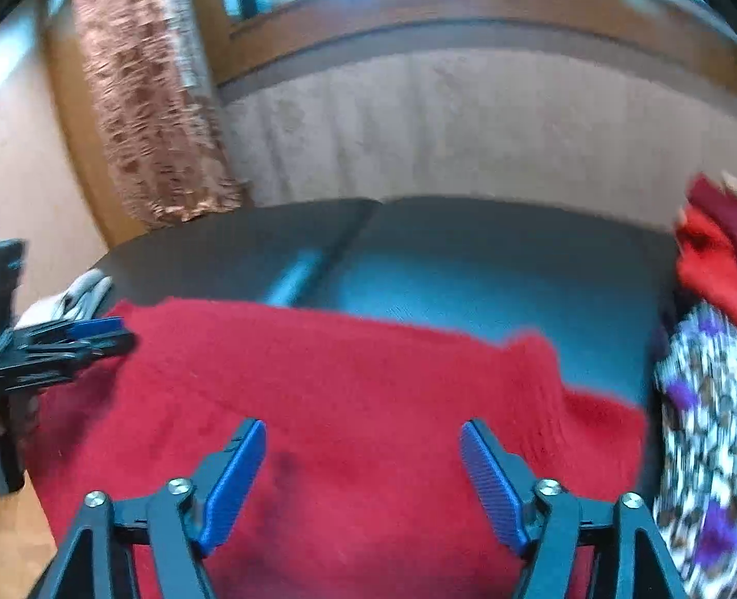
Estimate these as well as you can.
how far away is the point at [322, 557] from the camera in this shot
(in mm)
Around 108 mm.
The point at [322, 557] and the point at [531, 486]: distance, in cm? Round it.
roughly 10 cm
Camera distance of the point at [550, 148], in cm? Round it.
Around 43 cm.
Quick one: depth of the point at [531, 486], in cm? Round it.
I'd estimate 7 cm.
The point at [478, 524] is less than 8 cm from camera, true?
No.
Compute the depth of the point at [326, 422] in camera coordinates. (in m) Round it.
0.17 m from the camera.
